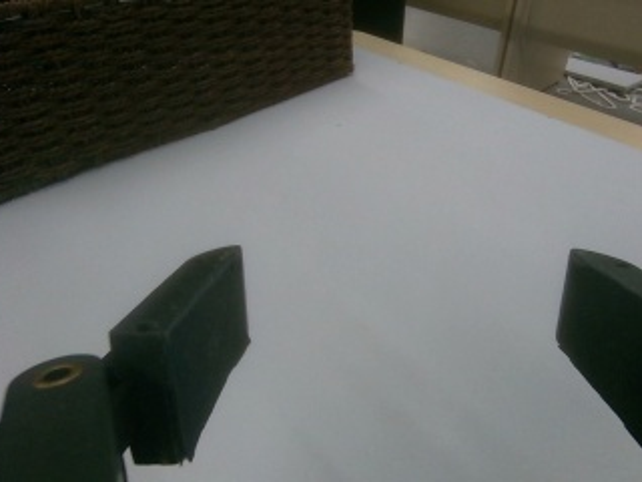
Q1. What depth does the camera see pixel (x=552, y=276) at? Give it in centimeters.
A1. 25.2 centimeters

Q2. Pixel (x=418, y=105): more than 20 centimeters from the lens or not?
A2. yes

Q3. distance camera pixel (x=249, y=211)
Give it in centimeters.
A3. 31.8 centimeters

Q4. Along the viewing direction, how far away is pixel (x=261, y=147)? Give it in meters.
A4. 0.384 meters

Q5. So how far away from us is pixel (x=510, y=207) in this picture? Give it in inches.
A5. 11.9 inches

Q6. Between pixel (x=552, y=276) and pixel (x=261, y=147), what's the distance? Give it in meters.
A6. 0.253 meters

